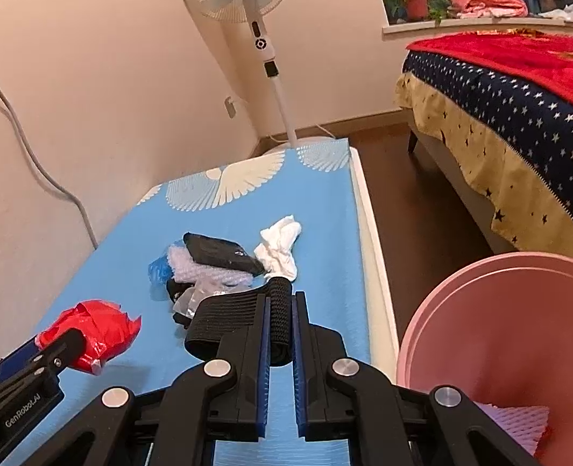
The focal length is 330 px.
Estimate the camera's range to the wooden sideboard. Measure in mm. I can't find the wooden sideboard in this picture.
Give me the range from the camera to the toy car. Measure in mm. I don't see the toy car anywhere in the frame.
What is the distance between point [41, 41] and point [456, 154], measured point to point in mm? Looks like 885 millimetres.
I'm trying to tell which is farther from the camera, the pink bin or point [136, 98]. Farther: point [136, 98]
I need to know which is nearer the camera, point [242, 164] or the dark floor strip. It's point [242, 164].
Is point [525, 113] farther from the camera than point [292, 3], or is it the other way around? Point [292, 3].
